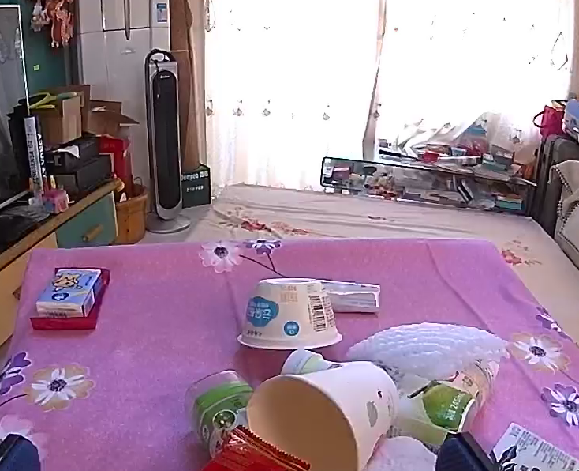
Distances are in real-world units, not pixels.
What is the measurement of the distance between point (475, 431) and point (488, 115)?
285.5 cm

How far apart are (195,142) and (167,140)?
39.0 centimetres

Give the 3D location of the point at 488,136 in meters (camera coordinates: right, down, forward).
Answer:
(1.243, -0.642, 2.816)

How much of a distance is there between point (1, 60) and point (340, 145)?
199.0 centimetres

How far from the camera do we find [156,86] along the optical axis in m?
2.326

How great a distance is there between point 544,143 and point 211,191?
6.685 ft

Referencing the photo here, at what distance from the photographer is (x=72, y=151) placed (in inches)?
77.46

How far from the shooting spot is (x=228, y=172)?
3.086 meters

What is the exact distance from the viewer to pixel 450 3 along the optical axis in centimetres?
258.6

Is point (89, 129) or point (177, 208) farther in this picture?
point (177, 208)

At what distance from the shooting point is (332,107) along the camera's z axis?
115.25 inches

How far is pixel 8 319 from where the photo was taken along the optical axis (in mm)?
1401

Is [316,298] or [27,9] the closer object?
[316,298]

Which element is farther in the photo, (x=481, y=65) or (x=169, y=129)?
(x=481, y=65)

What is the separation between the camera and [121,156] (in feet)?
7.603

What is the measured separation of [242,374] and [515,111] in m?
2.932

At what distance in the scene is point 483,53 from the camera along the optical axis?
2674 mm

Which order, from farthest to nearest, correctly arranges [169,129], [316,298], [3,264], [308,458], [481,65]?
[481,65]
[169,129]
[3,264]
[316,298]
[308,458]

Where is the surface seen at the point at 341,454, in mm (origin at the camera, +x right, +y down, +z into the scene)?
(30, 116, 241)

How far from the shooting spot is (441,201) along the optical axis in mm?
2636

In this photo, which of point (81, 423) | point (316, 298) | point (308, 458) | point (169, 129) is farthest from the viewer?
point (169, 129)

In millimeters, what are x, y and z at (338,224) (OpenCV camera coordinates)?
(224, -51, 2246)

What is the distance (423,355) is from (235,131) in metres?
2.800
